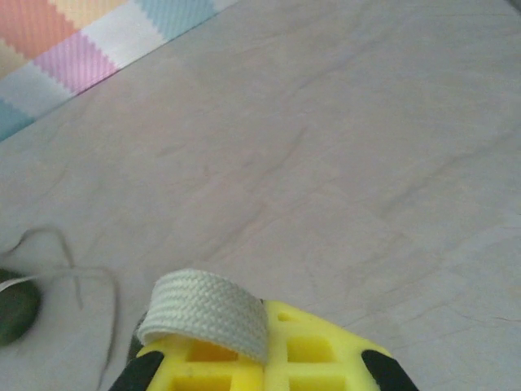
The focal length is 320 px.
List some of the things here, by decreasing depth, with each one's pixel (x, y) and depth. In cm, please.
1. colorful checkered mat: [52, 51], 44.5 cm
2. dark green round object: [20, 303], 37.0 cm

